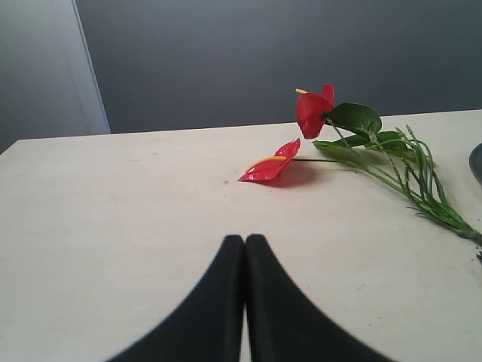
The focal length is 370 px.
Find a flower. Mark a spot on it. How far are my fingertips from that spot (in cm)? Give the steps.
Where the fingertips would meet: pixel (244, 263), depth ≈ 12.0 cm
Flower: pixel (265, 170), depth ≈ 52.9 cm
Ahead = object depth − fingertip depth = 52.9 − 12.0 = 40.9 cm
Right of the fingertips ≈ 3.5 cm
Down from the fingertips ≈ -2.4 cm
Distance = √(ahead² + right² + down²) = √(40.9² + 3.5² + (-2.4)²) = 41.1 cm
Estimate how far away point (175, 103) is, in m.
1.110
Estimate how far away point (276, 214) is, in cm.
46.5
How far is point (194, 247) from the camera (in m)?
0.419
